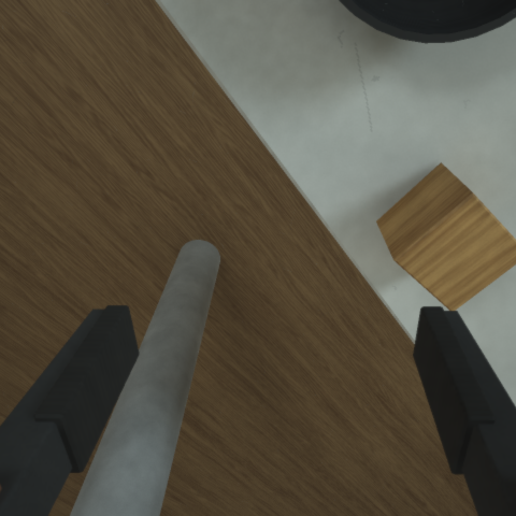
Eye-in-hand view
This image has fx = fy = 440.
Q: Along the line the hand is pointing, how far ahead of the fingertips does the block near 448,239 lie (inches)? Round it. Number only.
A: 3
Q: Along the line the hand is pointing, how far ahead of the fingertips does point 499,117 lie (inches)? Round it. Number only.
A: 5
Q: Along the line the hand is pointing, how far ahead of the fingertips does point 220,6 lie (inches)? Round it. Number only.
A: 5
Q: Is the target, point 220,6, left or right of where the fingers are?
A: left
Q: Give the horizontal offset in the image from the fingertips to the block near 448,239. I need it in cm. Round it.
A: 7 to the right
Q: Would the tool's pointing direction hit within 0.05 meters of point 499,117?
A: no
